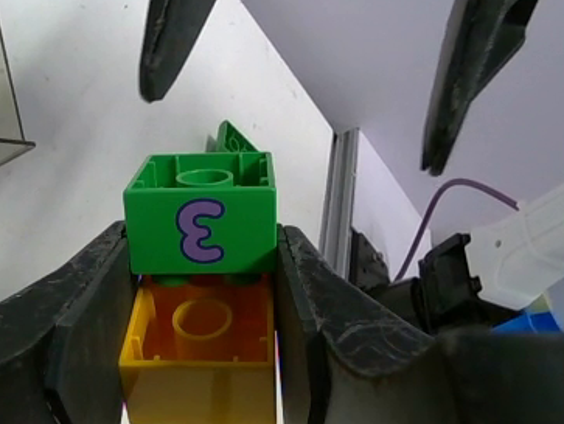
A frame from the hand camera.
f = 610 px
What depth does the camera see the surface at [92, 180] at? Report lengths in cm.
about 37.7 cm
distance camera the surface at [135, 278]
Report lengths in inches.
about 5.2 in
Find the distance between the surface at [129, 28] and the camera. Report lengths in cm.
about 46.1 cm
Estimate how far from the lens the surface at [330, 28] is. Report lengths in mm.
about 731 mm
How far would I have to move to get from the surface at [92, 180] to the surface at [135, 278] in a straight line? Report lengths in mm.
about 262 mm
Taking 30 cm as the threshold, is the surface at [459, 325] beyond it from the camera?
yes
